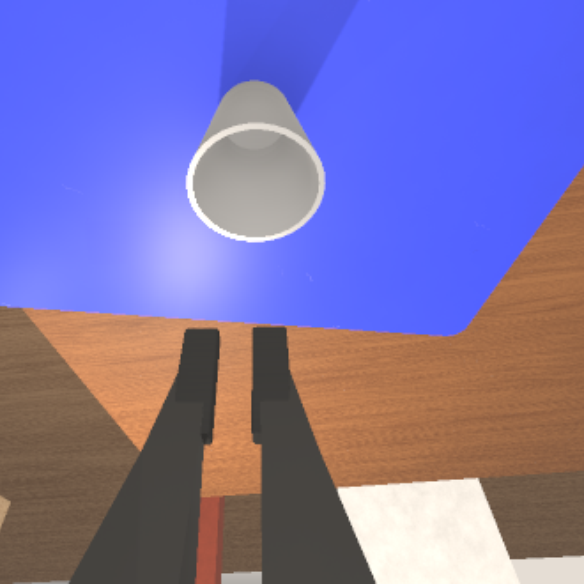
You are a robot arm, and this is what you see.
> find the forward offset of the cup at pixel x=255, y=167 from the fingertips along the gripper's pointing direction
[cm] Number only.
15.6
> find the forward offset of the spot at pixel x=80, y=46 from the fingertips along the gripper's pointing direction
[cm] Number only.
17.8
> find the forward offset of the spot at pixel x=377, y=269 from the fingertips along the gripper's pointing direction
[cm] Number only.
18.3
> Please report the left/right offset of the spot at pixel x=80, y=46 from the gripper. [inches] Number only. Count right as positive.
-3.8
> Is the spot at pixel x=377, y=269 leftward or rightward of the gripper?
right
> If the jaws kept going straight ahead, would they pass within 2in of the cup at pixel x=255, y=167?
Yes
